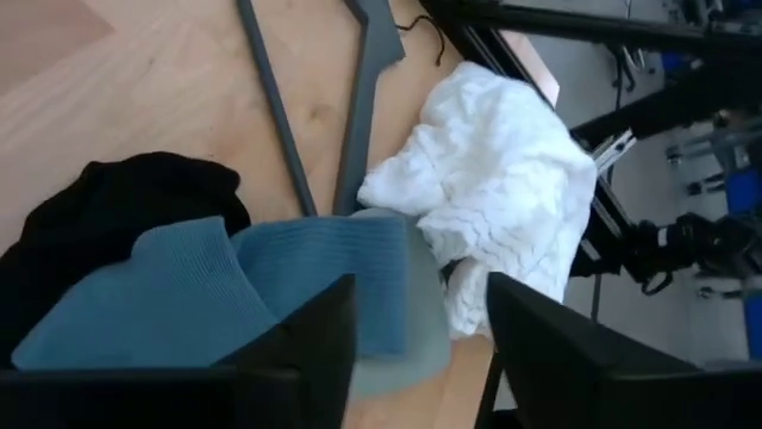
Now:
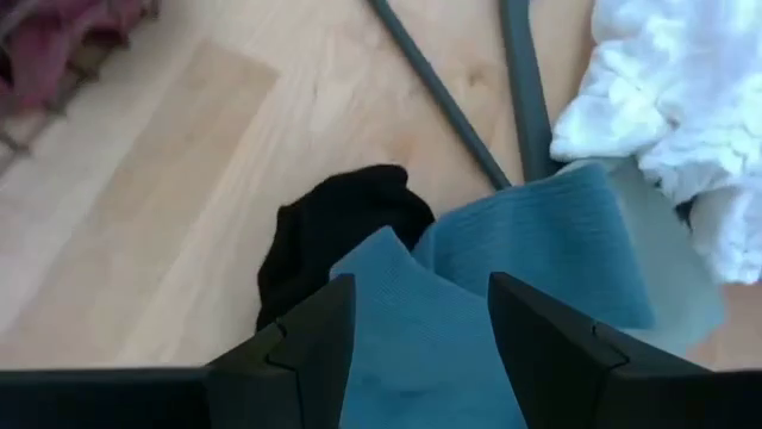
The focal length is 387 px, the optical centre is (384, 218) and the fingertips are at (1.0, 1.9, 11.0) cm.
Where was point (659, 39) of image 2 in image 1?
[453, 134]
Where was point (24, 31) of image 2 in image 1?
out of view
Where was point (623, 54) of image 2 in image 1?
[430, 137]
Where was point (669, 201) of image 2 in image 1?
[436, 261]
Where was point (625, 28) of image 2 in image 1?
[437, 119]
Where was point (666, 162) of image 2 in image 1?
[432, 226]
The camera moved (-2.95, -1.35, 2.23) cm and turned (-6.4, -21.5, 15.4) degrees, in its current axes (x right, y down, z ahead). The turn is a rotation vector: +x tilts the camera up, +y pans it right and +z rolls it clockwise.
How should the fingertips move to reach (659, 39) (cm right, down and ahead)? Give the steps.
Same point in image 1: (453, 134)
Lens distortion: small
Corrected for the turn = (453, 134) rotated by (6.4, 21.5, -15.4) degrees = (588, 31)
Shift in x = 588 − 659 = -71 px
Pixels from centre = 588 − 384 = 204 px
Depth = (focal length × move right − pixels from centre × move ahead) / shift = (387 × (-2.95) − 204 × 2.23) / (-71) = (-1141.65 − 454.92) / (-71) = -1596.57 / (-71) = 22.5 cm
Right of the camera ≈ 16.2 cm
Down from the camera ≈ -10.5 cm
From the fingertips = (right, down, depth) − fingertips = (16.2, -10.5, 22.5) − (1.0, 1.9, 11.0) = (15.2, -12.4, 11.5) cm
Would closing now pinch that exact spot? no
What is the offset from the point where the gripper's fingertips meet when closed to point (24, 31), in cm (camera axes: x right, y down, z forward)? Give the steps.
Same point in image 1: out of view, so can't triangulate
Estimated depth ≈ 17.2 cm
Right of the camera ≈ -16.2 cm
Down from the camera ≈ -8.4 cm
From the fingertips = (right, down, depth) − fingertips = (-16.2, -8.4, 17.2) − (1.0, 1.9, 11.0) = (-17.2, -10.3, 6.2) cm
Would closing now pinch that exact spot? no
